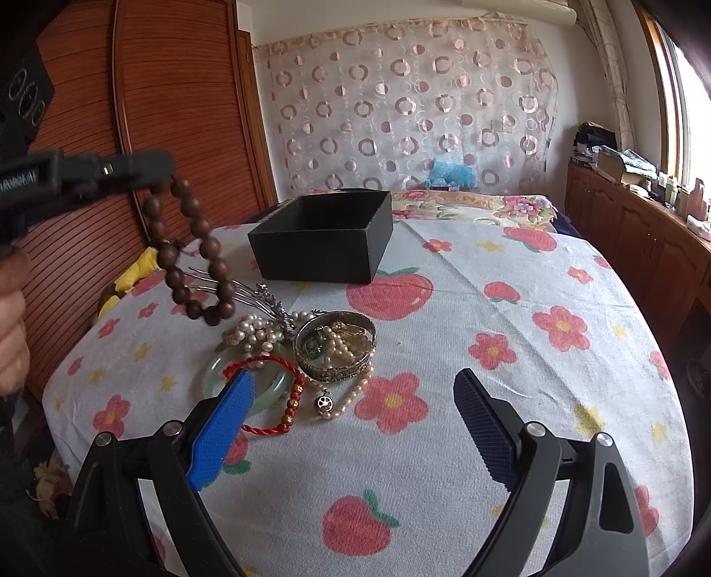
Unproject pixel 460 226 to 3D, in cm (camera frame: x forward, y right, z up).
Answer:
(34.6, 14.5, 9.9)

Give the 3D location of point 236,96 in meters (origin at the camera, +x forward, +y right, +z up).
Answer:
(0.990, -0.588, 1.015)

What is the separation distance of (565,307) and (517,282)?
0.056 meters

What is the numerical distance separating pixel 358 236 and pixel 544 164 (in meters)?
2.127

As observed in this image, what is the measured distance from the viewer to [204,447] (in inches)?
2.47

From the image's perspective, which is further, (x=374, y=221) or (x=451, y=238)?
(x=451, y=238)

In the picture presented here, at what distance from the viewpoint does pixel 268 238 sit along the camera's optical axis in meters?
0.257

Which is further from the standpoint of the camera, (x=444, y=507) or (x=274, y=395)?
(x=274, y=395)

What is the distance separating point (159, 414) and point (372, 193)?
32.3 centimetres

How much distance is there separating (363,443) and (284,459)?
4.6 cm

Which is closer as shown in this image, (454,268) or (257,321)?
(257,321)

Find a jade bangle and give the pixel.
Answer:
[271,391]

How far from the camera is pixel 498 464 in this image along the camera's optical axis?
63mm

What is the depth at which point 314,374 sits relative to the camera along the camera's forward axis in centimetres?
17.0

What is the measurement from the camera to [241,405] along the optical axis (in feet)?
0.307

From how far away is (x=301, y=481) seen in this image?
12.0 centimetres

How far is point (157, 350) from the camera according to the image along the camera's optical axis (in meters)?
0.218

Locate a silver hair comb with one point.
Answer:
[249, 293]

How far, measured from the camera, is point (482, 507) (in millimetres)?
94

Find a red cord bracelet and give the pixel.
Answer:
(276, 426)

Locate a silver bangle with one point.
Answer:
[338, 355]
